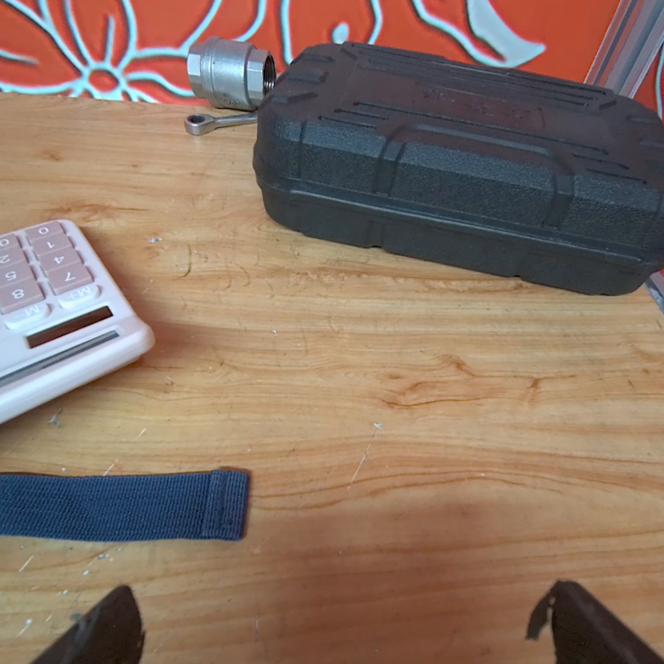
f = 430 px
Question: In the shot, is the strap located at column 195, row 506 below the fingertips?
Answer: No.

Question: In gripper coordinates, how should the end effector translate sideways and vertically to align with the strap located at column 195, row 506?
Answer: Shift 5.8 centimetres to the left and 3.9 centimetres down.

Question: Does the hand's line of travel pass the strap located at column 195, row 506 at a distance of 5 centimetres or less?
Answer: No.

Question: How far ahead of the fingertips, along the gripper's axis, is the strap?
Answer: About 6.7 centimetres along the axis.

